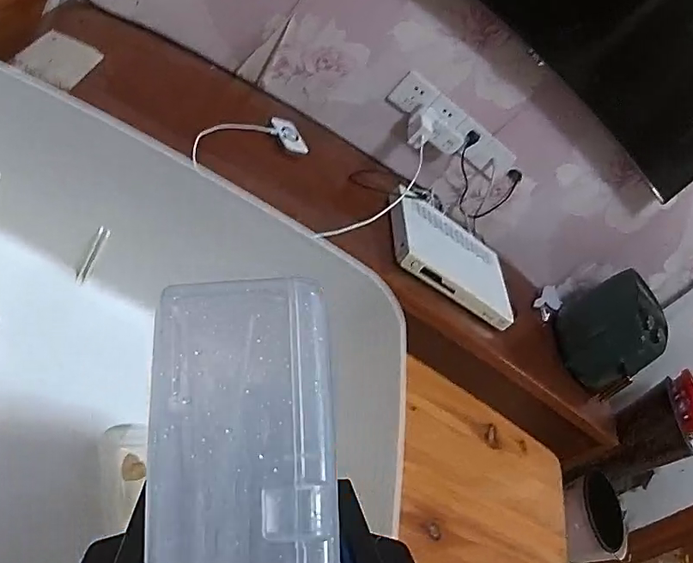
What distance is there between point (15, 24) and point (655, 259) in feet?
5.37

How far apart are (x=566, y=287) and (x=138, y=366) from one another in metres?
1.46

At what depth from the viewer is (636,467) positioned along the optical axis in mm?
1377

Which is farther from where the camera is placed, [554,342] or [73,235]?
[554,342]

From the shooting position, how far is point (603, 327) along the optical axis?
49.33 inches

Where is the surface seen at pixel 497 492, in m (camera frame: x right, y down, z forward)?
(0.113, 0.145, 0.349)

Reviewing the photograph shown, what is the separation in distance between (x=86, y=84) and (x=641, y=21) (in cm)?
106.8

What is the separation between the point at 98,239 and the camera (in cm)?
21.5

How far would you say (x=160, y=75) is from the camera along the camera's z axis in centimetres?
91.7

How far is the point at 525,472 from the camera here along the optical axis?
1.268 ft

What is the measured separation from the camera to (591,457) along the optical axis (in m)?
1.36

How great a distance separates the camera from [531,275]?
4.764 feet

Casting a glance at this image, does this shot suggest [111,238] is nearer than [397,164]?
Yes

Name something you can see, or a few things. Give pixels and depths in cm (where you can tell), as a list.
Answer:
- clear glittery plastic case [242, 508]
- wooden table [483, 465]: 35.4 cm

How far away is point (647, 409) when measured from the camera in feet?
4.49

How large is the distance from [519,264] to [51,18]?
1.28 meters

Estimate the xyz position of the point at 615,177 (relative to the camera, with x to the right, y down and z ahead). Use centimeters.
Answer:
(68.9, -28.1, 121.3)

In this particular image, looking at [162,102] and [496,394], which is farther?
[496,394]
